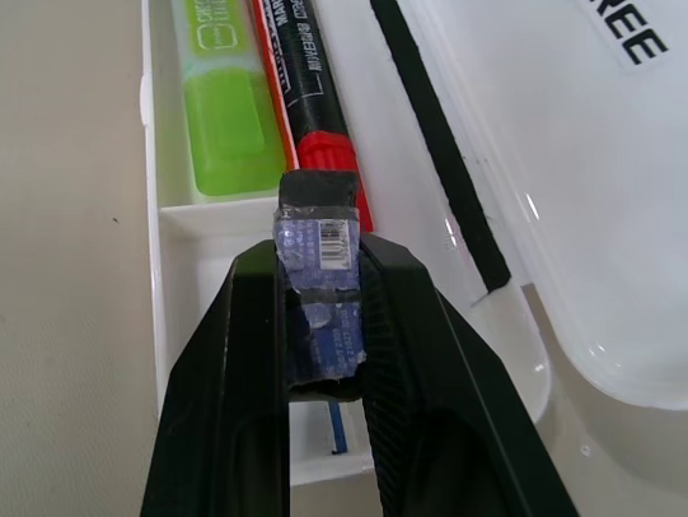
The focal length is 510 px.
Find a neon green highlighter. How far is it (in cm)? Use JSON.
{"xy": [237, 150], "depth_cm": 13.9}
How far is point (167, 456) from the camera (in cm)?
5.7
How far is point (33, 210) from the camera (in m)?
0.150
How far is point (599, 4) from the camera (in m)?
0.114
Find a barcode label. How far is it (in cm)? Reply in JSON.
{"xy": [336, 250], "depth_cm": 9.0}
